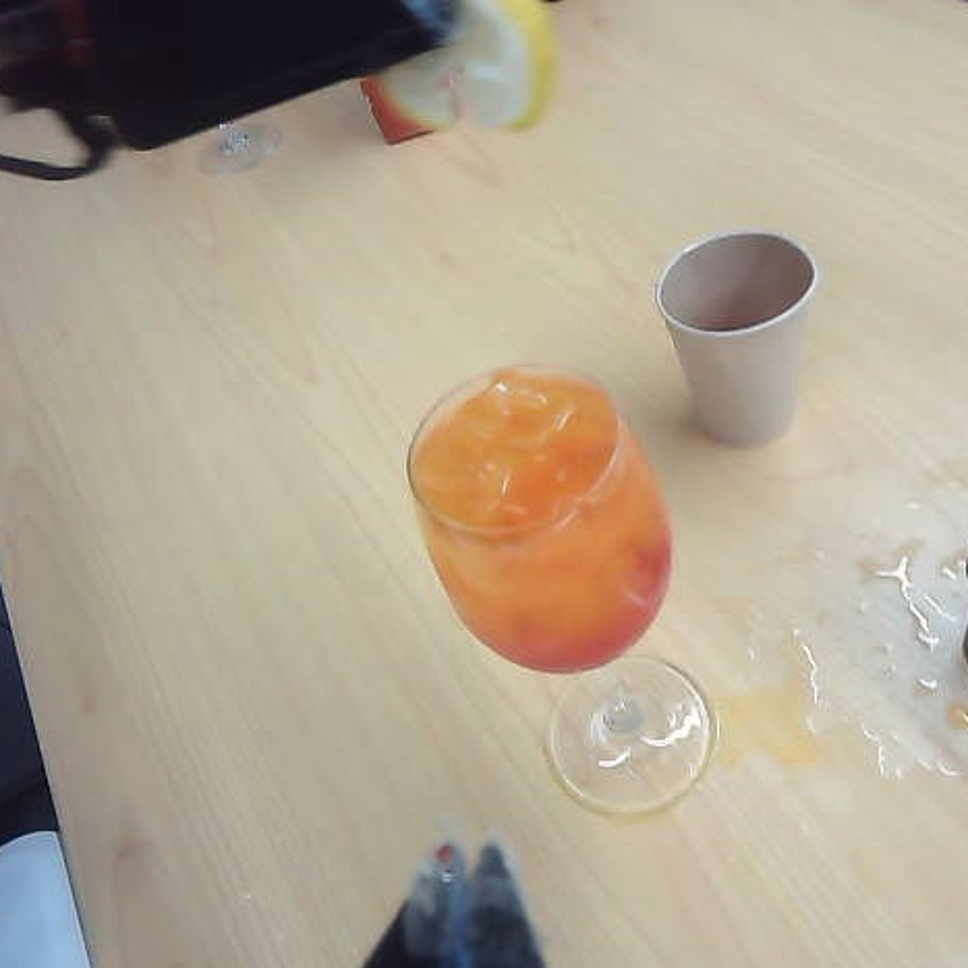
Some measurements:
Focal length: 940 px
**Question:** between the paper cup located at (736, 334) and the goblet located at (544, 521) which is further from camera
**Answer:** The paper cup.

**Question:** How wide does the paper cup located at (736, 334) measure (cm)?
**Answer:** 6.8 cm.

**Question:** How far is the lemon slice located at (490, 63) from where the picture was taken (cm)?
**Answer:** 22.9 cm.

